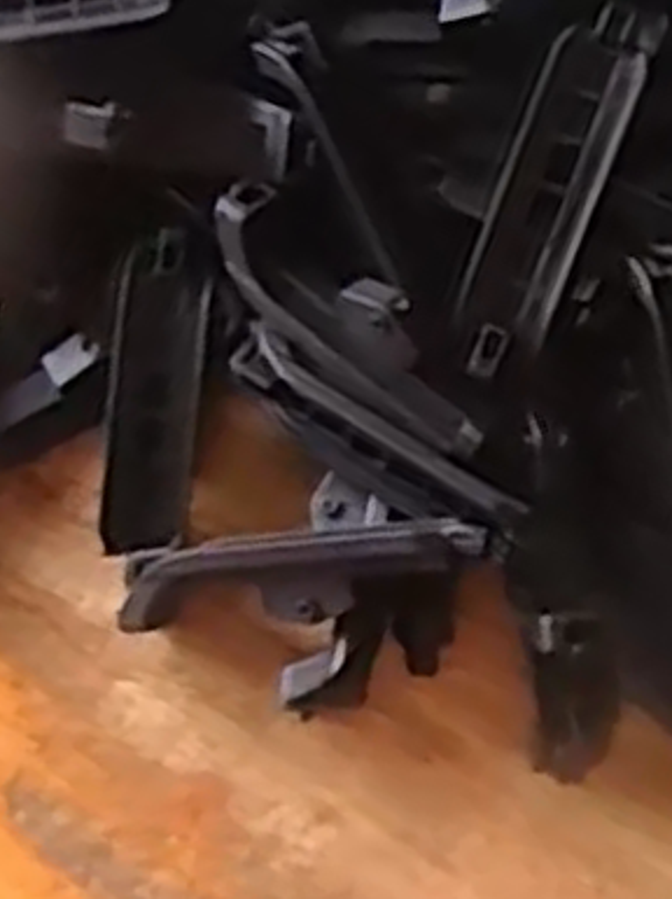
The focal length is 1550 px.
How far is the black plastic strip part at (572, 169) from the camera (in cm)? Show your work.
Opposite edges: (620, 4), (474, 377)
Physical size ≈ 7.5 cm
Size in the image = √((620 − 474)² + (377 − 4)²) = 401 px
Depth = focal length × physical size ÷ size in the image = 1550 × 7.5 ÷ 401 = 29.0 cm
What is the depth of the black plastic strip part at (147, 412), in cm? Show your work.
Opposite edges: (168, 228), (135, 553)
Physical size ≈ 6.7 cm
Size in the image = √((168 − 135)² + (553 − 228)²) = 327 px
Depth = focal length × physical size ÷ size in the image = 1550 × 6.7 ÷ 327 = 31.8 cm
